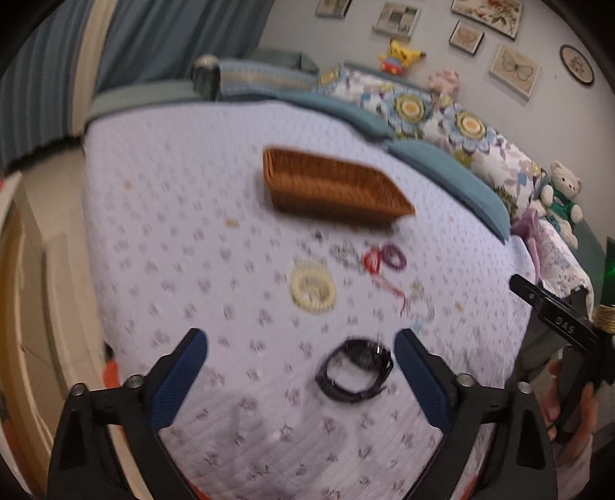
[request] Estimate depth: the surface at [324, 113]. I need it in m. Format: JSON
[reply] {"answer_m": 0.986}
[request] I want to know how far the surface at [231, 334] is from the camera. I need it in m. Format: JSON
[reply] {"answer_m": 0.211}
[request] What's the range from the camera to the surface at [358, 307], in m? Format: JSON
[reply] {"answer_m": 0.285}
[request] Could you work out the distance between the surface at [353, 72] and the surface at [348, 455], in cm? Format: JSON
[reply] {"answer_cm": 163.7}
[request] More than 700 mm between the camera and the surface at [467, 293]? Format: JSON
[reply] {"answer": false}
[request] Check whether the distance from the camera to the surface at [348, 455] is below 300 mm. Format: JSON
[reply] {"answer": true}
